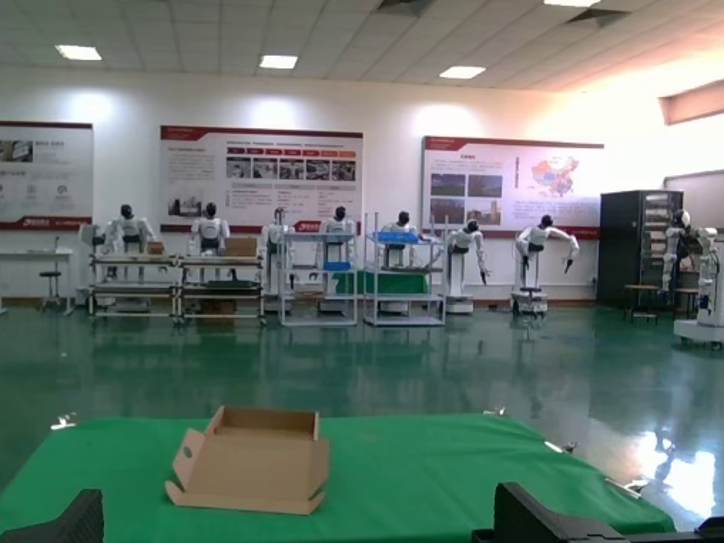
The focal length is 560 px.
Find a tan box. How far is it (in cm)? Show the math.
Location: (260, 459)
Endpoints: (176, 454), (328, 464)
Size in pixels = √((328 - 176)² + (464 - 454)²) = 152 px
True size ≈ 29.7 cm
Depth = focal length × true size / size in pixels = 560 × 29.7 / 152 = 109.4 cm
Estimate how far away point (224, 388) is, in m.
4.54
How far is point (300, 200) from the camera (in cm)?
845.4
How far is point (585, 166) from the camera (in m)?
8.78
